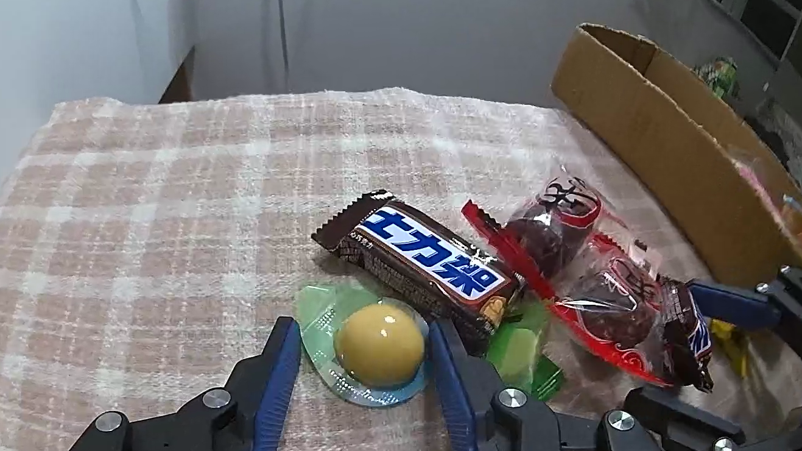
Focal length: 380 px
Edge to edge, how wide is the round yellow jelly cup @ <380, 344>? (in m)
0.028 metres.
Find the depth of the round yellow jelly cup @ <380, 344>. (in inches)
4.1 inches.
